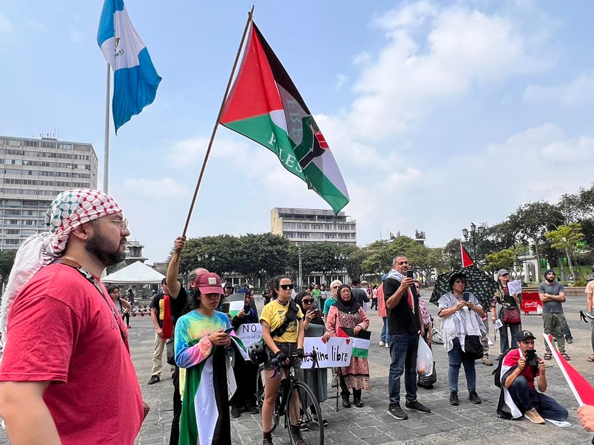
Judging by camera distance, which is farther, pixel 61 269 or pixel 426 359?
pixel 426 359

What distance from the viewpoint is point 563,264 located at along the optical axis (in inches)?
2065

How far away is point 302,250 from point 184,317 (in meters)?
76.0

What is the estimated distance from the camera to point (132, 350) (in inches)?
536

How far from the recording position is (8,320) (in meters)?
1.55

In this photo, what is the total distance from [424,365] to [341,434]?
213cm

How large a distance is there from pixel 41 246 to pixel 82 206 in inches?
13.2

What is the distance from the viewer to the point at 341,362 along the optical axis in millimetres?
5461

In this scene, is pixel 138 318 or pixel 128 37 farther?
pixel 138 318

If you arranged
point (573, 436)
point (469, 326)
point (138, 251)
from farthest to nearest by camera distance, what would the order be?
point (138, 251) → point (469, 326) → point (573, 436)

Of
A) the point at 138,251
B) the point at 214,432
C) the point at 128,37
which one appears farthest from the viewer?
the point at 138,251

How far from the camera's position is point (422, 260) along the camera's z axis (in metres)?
74.3

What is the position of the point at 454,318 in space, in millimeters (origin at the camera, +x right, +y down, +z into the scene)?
(2152, 1322, 6238)

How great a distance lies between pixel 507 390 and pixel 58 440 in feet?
17.5

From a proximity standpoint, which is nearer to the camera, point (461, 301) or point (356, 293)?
point (461, 301)

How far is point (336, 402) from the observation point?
6789 millimetres

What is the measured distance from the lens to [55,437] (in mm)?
1294

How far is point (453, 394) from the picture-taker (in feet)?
20.4

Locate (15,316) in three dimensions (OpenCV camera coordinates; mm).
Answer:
(-795, 273, 1404)

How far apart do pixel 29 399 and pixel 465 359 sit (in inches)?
235

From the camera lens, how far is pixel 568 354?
9.19 metres

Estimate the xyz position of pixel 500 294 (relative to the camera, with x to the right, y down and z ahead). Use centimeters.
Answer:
(375, 134, 836)

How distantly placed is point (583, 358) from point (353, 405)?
17.4 feet
